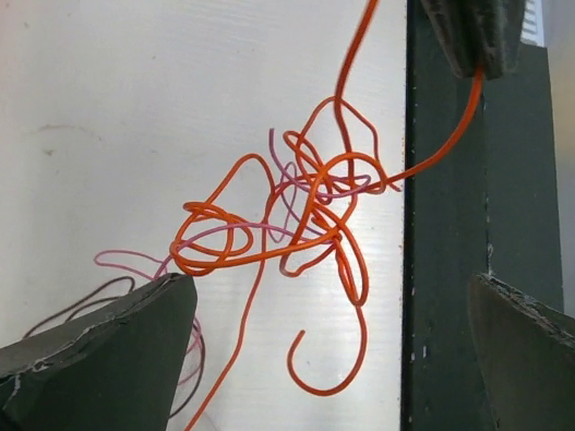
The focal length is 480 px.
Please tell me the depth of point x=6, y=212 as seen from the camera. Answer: about 28.8 cm
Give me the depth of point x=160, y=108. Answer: about 31.9 cm
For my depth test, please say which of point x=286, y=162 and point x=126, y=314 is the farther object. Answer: point x=286, y=162
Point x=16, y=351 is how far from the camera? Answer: about 9.0 cm
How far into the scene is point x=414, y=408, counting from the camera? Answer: about 30.3 cm
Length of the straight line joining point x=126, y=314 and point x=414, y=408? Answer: about 25.1 cm
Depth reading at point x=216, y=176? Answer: about 31.5 cm
